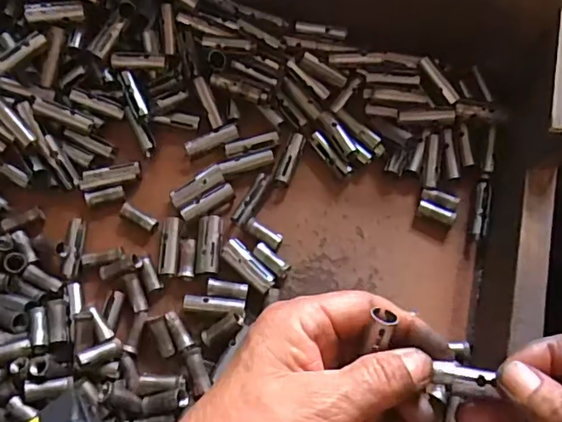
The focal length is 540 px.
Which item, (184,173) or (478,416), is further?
(184,173)

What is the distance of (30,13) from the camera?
35.5cm

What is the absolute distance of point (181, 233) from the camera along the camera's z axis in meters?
0.347

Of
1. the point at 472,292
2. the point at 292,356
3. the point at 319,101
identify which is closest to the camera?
the point at 292,356

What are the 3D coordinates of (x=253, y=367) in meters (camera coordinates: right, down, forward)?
(-0.011, 0.061, 0.213)

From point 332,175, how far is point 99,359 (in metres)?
0.183

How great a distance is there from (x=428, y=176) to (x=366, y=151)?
4.4 cm

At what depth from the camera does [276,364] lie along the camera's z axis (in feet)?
0.701

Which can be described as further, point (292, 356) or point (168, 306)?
point (168, 306)

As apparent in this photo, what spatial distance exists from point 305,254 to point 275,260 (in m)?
0.023

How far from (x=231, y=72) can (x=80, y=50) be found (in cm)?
10.3

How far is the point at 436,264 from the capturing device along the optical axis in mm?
344

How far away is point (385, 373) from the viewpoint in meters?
0.212

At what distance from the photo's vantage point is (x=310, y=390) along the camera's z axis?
205 mm

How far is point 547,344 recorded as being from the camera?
24.6cm

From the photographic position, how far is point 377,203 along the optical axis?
0.359 metres

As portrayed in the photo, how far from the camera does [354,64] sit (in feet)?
1.227

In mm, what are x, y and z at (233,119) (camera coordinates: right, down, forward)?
(-33, -62, 368)

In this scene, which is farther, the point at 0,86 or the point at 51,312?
the point at 0,86

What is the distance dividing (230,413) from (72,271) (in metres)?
0.175

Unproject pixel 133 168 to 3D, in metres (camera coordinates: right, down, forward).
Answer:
(-0.097, -0.028, 0.353)

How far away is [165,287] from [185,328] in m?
0.030

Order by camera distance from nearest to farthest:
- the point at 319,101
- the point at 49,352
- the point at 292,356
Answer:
the point at 292,356 < the point at 49,352 < the point at 319,101
